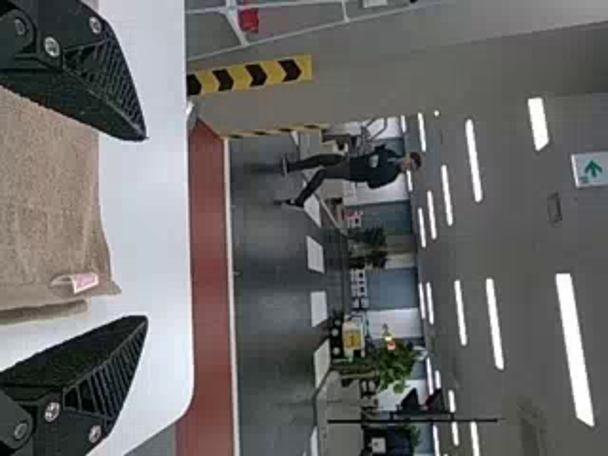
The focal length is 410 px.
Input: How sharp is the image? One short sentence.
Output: The image is somewhat soft and grainy, especially in the background.
Input: Is the spot at pixel [101, 232] out past 0.5 m from the camera? True or false?
Output: false
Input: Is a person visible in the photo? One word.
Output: Yes
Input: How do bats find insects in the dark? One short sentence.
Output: Most insect-eating bats use echolocation, listening for echoes of their own calls.
Input: Quick one: depth of the green-arrow sign seen at [591, 170]? (Unit: m) Digits only.
Output: 2.73
Input: Distance of the spot at pixel [365, 204] from the lens? (Unit: m) Digits only.
Output: 12.15
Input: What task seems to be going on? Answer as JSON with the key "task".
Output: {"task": "handling a brown cloth on a white table, possibly folding it"}
